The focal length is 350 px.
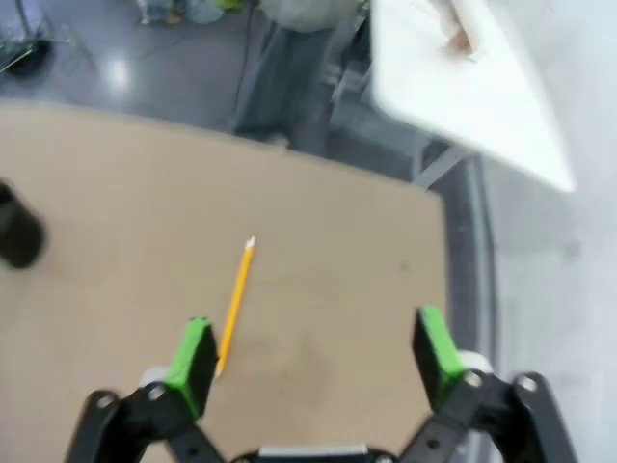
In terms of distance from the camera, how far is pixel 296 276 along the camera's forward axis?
0.44 metres

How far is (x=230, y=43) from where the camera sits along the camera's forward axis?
1.79 meters

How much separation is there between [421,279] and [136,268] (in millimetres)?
383

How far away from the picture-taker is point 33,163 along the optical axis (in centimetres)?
38.7

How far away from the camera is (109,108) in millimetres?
1420

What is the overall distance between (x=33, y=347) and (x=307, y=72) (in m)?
1.16

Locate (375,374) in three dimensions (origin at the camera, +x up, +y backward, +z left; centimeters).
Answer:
(-17.2, -41.3, -8.4)

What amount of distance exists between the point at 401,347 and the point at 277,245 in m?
0.21

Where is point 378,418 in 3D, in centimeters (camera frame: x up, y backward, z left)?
(-22.4, -39.2, -8.7)

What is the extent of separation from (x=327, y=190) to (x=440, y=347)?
1.330ft

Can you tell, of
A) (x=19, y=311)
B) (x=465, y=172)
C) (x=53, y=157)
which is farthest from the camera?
(x=465, y=172)

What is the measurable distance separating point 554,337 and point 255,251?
4.377ft

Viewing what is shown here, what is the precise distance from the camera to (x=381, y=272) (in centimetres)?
47.0

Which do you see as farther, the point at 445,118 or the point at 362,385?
the point at 445,118

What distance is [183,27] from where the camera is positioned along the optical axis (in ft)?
5.75

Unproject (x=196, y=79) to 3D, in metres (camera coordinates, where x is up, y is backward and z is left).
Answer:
(0.823, -1.618, 0.585)

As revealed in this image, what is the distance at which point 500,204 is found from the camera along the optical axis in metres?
1.68

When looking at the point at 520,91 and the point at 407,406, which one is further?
the point at 520,91

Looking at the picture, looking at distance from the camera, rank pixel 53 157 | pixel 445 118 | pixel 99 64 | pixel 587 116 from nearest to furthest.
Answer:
1. pixel 53 157
2. pixel 445 118
3. pixel 587 116
4. pixel 99 64

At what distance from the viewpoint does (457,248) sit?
1685 mm

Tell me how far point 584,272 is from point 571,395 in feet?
1.58

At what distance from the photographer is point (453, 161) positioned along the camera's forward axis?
0.86m

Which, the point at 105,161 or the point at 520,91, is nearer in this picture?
the point at 105,161
